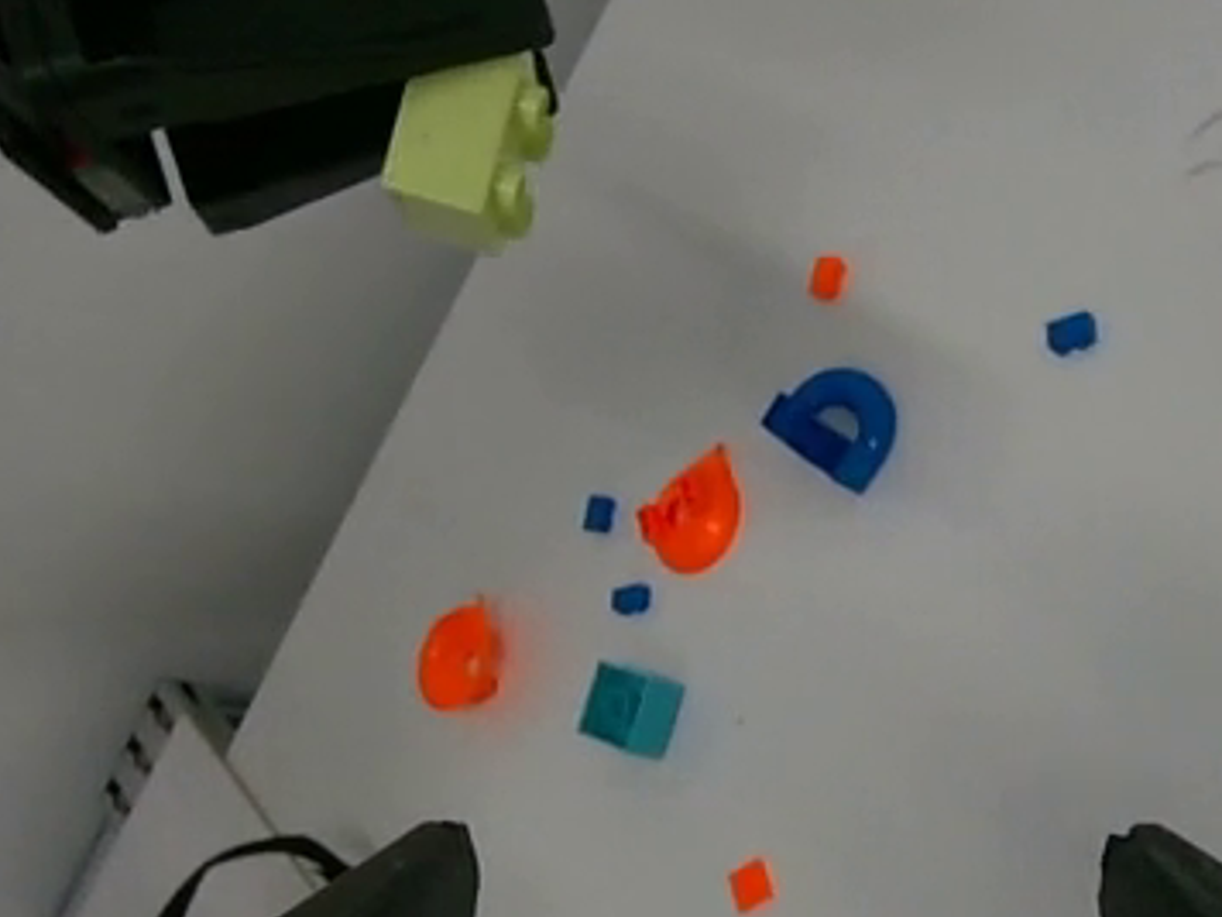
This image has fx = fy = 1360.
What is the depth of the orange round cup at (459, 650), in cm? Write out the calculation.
Physical size: about 4.6 cm
Endpoints: (459, 609), (459, 709)
Apparent size = 709 - 609 = 100 px
Distance from the camera = focal length * physical size / apparent size = 1360 * 4.6 / 100 = 62.6 cm
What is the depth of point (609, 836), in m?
0.56
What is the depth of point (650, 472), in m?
0.59
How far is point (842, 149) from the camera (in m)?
0.56
